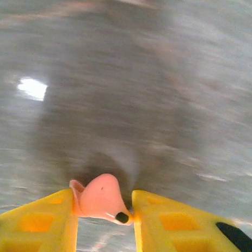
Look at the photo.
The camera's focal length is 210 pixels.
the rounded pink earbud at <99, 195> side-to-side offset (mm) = left 3
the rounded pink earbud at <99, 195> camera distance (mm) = 78
